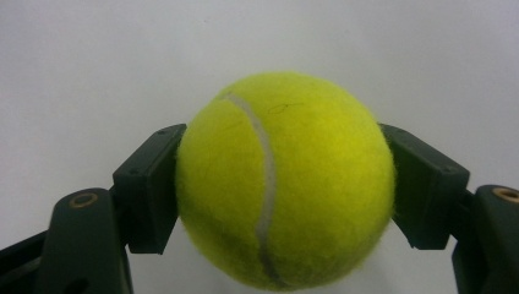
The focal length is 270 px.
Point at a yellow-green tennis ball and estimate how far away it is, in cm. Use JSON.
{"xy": [285, 175], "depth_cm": 6.3}
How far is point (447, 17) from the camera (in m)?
0.152
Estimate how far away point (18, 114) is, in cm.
16.2
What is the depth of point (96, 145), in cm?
15.7
